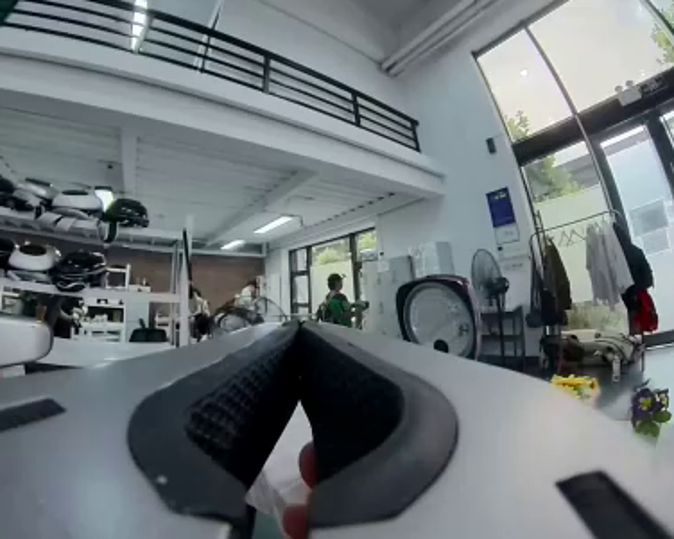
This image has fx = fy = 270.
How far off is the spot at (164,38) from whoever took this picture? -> approx. 5.3 feet
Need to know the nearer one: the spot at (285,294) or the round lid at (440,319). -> the round lid at (440,319)
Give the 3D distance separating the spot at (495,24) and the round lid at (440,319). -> approx. 14.6 feet
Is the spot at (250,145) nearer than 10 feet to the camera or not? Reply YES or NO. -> YES
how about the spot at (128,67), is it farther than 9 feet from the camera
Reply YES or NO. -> NO
